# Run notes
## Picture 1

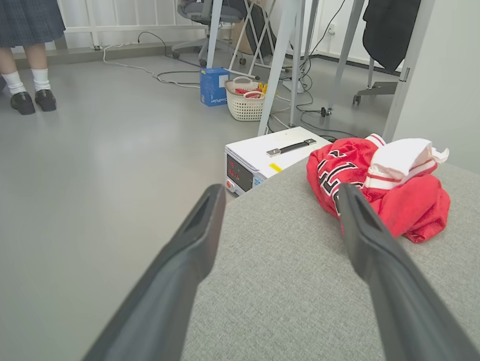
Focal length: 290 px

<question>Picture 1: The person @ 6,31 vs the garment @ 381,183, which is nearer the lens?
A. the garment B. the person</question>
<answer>A</answer>
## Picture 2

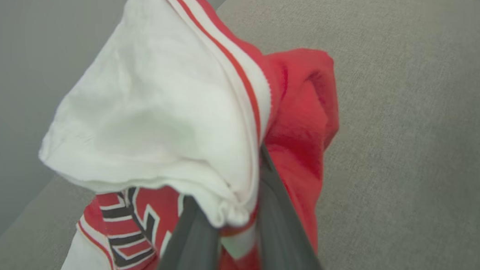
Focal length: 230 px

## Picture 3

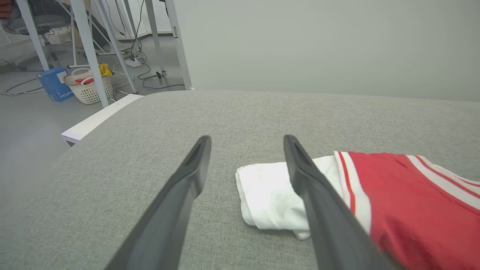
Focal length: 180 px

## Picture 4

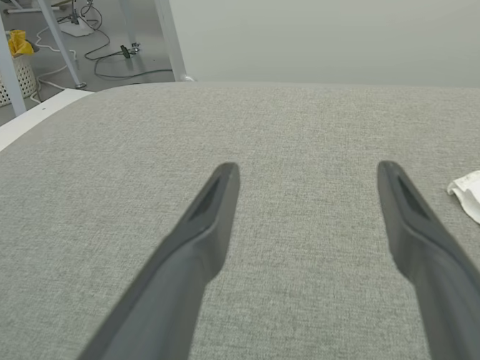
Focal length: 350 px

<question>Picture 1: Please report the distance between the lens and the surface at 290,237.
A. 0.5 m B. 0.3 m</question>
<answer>B</answer>
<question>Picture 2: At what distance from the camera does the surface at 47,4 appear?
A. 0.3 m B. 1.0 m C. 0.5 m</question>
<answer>A</answer>
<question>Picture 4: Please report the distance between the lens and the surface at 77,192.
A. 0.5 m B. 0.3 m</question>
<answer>B</answer>
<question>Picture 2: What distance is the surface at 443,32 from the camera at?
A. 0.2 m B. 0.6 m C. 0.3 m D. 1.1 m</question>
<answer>C</answer>
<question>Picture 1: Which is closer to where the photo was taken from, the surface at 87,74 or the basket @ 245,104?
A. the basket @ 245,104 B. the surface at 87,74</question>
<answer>A</answer>
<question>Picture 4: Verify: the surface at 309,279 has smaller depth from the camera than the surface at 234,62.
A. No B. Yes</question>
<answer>B</answer>
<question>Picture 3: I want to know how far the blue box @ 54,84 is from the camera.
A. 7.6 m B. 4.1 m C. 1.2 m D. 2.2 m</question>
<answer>C</answer>
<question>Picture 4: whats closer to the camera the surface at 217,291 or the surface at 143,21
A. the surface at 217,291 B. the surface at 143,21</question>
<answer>A</answer>
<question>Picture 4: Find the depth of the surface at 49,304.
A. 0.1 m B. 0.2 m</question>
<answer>B</answer>
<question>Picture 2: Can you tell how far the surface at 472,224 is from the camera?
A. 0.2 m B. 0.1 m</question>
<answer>A</answer>
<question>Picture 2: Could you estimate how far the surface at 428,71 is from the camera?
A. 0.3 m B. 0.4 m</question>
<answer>A</answer>
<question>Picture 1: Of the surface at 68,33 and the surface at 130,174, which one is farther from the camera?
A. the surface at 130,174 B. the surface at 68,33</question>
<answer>B</answer>
